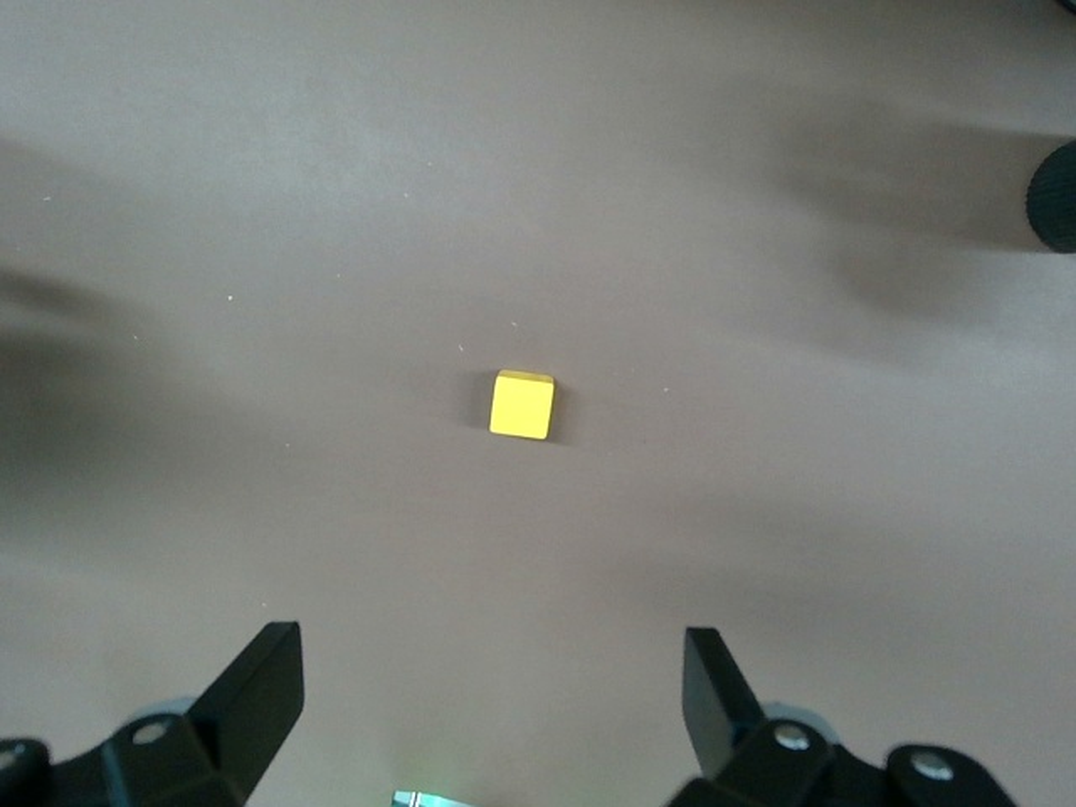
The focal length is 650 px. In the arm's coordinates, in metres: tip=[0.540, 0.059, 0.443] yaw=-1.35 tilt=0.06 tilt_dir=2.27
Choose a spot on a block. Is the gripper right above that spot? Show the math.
Block: pixel (523, 407)
Spot straight below the gripper: (551, 408)
Error right in the image ≈ -0.025 m
Error up in the image ≈ 0.000 m
Image right, in the arm's axes = (cos(yaw), sin(yaw)) = (cos(-1.35), sin(-1.35)) = (0.219, -0.976)
Image up, in the arm's axes = (-sin(yaw), cos(yaw)) = (0.976, 0.219)
Move = error right × image right + error up × image up = -0.025 × (0.219, -0.976) + 0.000 × (0.976, 0.219) = (-0.005, 0.024) m
New position = tip + move = (0.540, 0.059) + (-0.005, 0.024) = (0.535, 0.083) m
Length of the move = √((-0.005)² + 0.024²) = 0.025 m
Lined up (within 0.02 m)? 0.025 ≥ 0.02, so no
